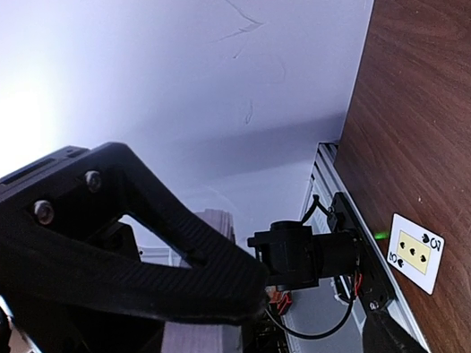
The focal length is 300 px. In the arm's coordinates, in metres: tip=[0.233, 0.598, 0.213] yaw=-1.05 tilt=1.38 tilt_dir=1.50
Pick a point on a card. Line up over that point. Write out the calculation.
Card: at (415, 249)
Where the gripper would land: (282, 329)
Gap right in the picture ≈ -0.172 m (measured in the arm's xy plane; from this camera angle, the point appears right of the landing spot)
Gap up in the picture ≈ -0.002 m
Picture right, in the arm's axes = (cos(yaw), sin(yaw)) = (cos(-1.05), sin(-1.05)) = (0.498, -0.867)
Picture up, in the arm's axes = (-sin(yaw), cos(yaw)) = (0.867, 0.498)
Move = gap right × picture right + gap up × picture up = -0.172 × (0.498, -0.867) + (-0.002) × (0.867, 0.498) = (-0.087, 0.148) m
Goal = tip + move = (0.233, 0.598) + (-0.087, 0.148) = (0.146, 0.746) m
Length of the move = √((-0.087)² + 0.148²) = 0.172 m
Lined up before the move (within 0.02 m)? 0.172 ≥ 0.02, so no
